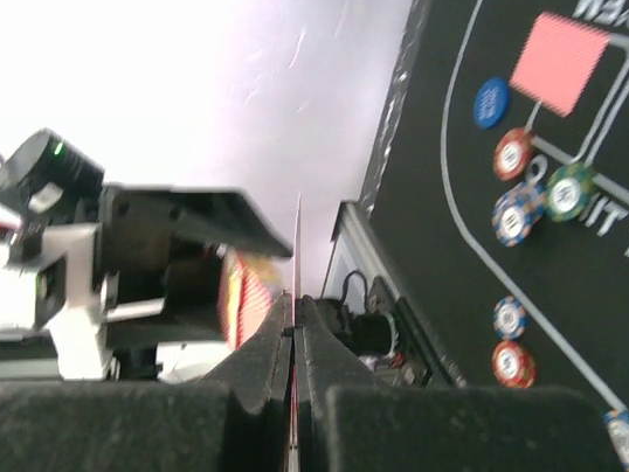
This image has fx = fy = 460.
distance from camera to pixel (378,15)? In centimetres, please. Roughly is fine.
71 cm
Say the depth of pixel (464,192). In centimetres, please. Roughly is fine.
52 cm
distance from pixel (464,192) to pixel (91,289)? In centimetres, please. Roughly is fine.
39 cm
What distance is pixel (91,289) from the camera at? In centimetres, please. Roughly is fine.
32 cm
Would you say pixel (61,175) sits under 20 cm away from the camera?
no
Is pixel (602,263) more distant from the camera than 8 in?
yes
